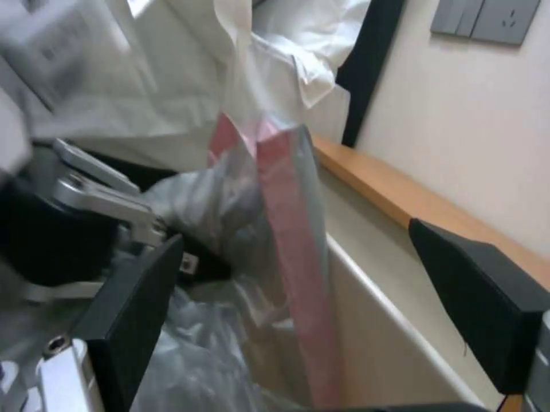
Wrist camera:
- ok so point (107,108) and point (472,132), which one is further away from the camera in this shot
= point (472,132)
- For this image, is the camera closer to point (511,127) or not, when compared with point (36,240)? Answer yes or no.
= No.
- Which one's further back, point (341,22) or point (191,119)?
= point (341,22)
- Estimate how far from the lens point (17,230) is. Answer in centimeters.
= 11.0
